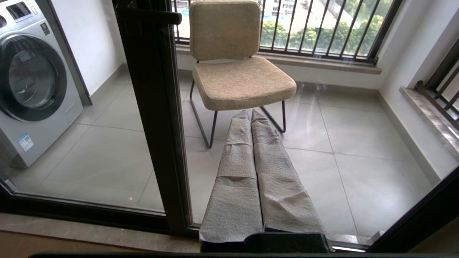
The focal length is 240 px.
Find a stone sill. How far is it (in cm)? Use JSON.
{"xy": [442, 128], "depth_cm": 146.0}
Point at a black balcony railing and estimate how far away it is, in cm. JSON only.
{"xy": [338, 28], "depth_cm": 199.0}
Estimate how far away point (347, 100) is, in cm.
211.1
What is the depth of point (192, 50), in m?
1.68
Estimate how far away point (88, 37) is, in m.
1.77
